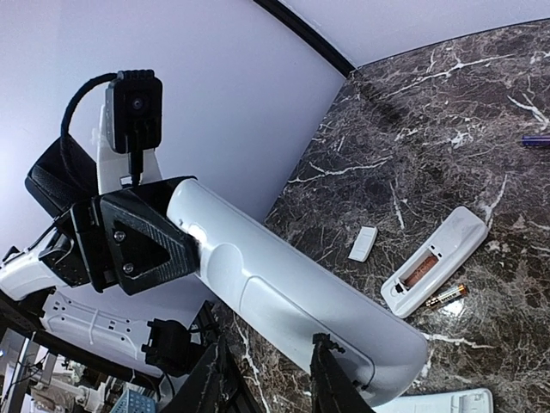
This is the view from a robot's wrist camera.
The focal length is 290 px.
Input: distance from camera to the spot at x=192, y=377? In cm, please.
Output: around 7.0 cm
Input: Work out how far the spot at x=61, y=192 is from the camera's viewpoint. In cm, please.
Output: around 20.6 cm
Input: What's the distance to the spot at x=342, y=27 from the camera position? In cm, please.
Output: around 60.6 cm
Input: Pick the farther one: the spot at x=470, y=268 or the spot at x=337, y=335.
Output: the spot at x=470, y=268
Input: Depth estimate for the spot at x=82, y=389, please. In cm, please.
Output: around 92.2 cm
